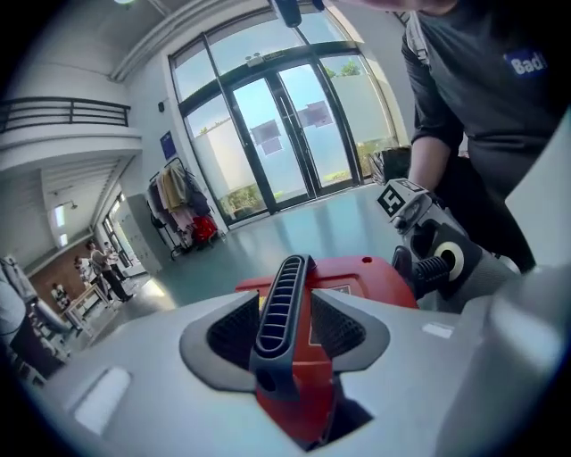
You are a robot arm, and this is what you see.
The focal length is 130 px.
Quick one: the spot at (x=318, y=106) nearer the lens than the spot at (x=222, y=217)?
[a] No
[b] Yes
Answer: b
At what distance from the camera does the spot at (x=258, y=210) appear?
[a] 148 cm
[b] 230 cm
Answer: b
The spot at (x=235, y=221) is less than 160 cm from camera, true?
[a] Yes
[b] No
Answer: b
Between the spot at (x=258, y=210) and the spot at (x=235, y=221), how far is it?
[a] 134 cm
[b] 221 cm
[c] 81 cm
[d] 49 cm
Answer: d
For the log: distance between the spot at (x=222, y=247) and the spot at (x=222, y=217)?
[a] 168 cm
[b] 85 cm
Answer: b
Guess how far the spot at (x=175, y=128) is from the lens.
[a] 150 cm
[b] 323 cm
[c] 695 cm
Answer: a
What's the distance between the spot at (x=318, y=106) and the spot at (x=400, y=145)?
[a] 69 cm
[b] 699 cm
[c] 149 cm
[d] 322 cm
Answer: c
